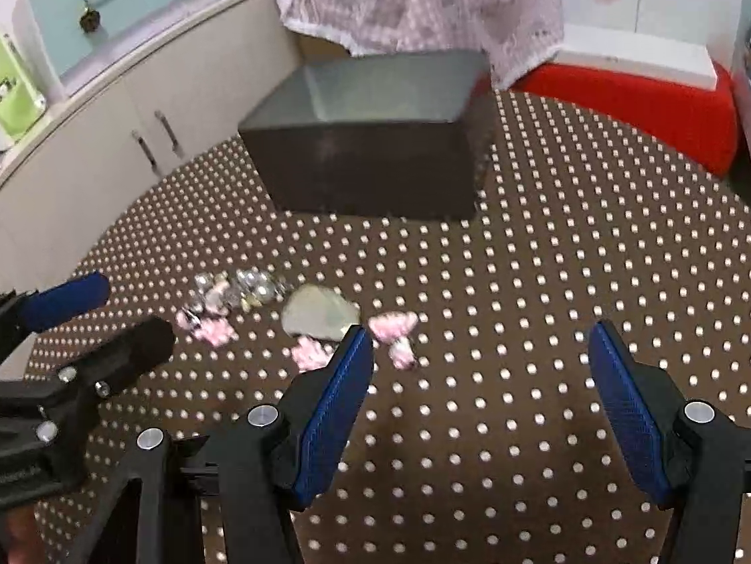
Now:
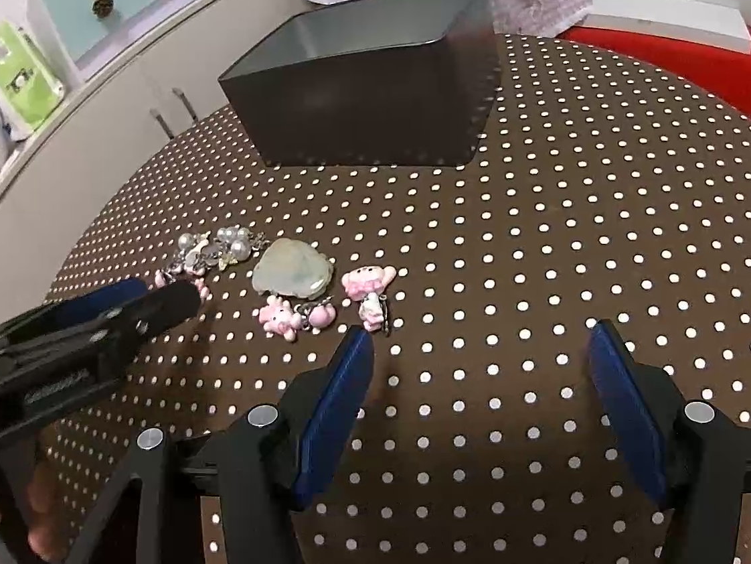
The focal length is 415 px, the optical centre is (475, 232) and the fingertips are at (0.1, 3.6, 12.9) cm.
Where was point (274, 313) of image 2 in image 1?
[309, 353]
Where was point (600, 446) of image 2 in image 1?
[595, 454]
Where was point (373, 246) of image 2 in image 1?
[394, 294]
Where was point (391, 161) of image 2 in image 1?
[401, 214]
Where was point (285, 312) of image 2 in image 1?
[319, 353]
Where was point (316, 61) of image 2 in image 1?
[333, 124]
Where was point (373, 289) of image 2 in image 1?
[402, 334]
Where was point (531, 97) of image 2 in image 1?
[522, 157]
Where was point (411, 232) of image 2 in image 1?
[427, 282]
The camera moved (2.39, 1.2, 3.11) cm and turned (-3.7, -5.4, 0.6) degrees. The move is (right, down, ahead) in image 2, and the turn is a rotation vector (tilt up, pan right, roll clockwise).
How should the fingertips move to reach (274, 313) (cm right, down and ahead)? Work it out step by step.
Same point in image 1: (309, 353)
Lens distortion: large, but it has little effect on this depth
Corrected for the turn = (309, 353) rotated by (3.7, 5.4, -0.6) degrees = (356, 323)
Disparity in x = 356 - 274 = 82 px
Pixels from centre = 356 - 475 = -119 px
Depth = (focal length * move right - pixels from centre * move ahead) / disparity = (415 * 2.39 - (-119) * 3.11) / 82 = (991.85 - (-370.09)) / 82 = 1361.94 / 82 = 16.6 cm
Right of the camera: about -8.9 cm
Down from the camera: about 3.6 cm
From the fingertips = (right, down, depth) - fingertips = (-8.9, 3.6, 16.6) - (0.1, 3.6, 12.9) = (-9.0, 0.0, 3.7) cm
Is that point where the fingertips would close? no
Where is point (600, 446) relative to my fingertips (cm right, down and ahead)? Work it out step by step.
Same point in image 1: (595, 454)
Lens distortion: too large to triangulate
Depth by eye: about 11.3 cm
Right of the camera: about 3.9 cm
Down from the camera: about 6.7 cm
From the fingertips = (right, down, depth) - fingertips = (3.9, 6.7, 11.3) - (0.1, 3.6, 12.9) = (3.8, 3.1, -1.6) cm
Is that point where the fingertips would close? no
